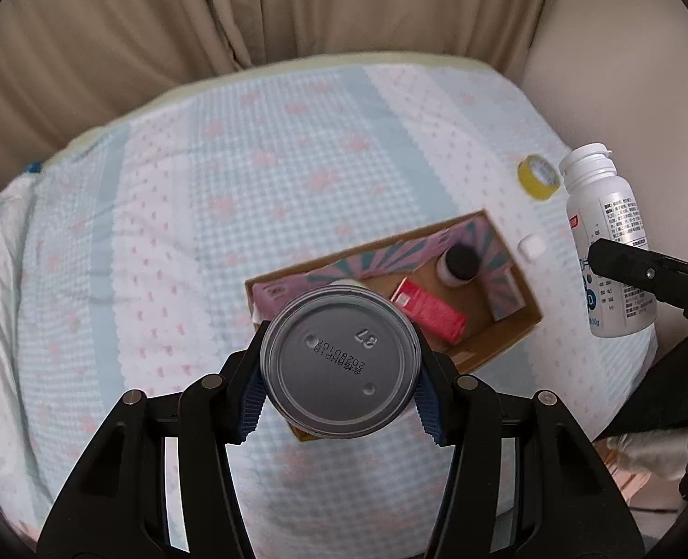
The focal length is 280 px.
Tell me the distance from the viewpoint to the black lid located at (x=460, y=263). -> 14.7 in
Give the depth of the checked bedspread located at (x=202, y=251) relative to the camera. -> 15.4 in
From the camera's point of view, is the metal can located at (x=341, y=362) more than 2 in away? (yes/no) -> Yes
